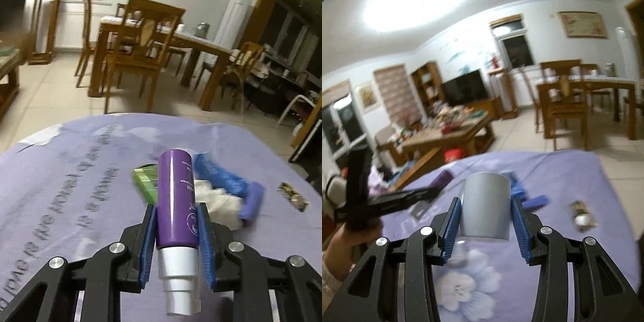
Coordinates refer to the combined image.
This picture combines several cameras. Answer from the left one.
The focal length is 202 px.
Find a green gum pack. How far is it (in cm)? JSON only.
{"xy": [144, 182], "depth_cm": 20.1}
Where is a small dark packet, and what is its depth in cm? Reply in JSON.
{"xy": [294, 199], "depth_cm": 27.9}
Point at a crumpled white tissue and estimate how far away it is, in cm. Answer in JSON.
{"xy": [222, 202], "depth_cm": 19.2}
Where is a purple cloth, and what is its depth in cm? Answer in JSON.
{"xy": [28, 210], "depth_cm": 14.0}
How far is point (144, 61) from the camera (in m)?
1.517
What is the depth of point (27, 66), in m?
1.981
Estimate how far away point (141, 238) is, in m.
0.087
